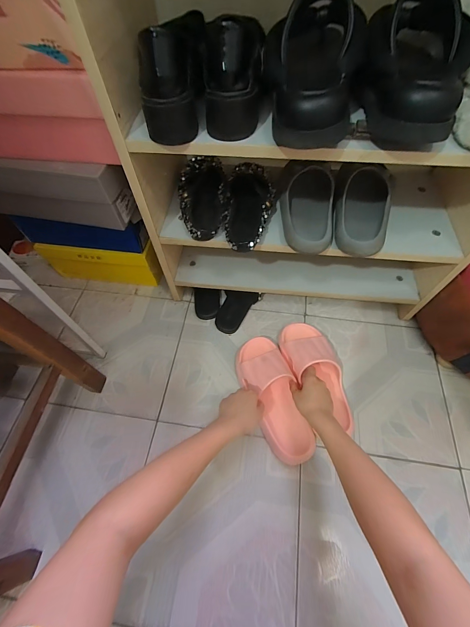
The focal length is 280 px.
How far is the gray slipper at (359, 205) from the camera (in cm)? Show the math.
Edges: (363, 164), (360, 257)
True size across the view ≈ 17.6 cm
Size in pixels = √((363 − 360)² + (257 − 164)²) = 93 px
Distance = focal length × true size ÷ size in pixels = 280 × 17.6 ÷ 93 = 53.0 cm
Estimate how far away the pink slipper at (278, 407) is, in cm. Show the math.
Edges: (248, 340), (305, 462)
True size across the view ≈ 28.0 cm
Size in pixels = √((305 − 248)² + (462 − 340)²) = 135 px
Distance = focal length × true size ÷ size in pixels = 280 × 28.0 ÷ 135 = 58.1 cm
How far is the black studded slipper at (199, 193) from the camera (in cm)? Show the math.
Edges: (203, 156), (199, 241)
True size across the view ≈ 16.9 cm
Size in pixels = √((203 − 199)² + (241 − 156)²) = 85 px
Distance = focal length × true size ÷ size in pixels = 280 × 16.9 ÷ 85 = 55.7 cm
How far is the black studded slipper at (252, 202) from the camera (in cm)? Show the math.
Edges: (254, 163), (246, 252)
True size across the view ≈ 17.2 cm
Size in pixels = √((254 − 246)² + (252 − 163)²) = 89 px
Distance = focal length × true size ÷ size in pixels = 280 × 17.2 ÷ 89 = 54.1 cm
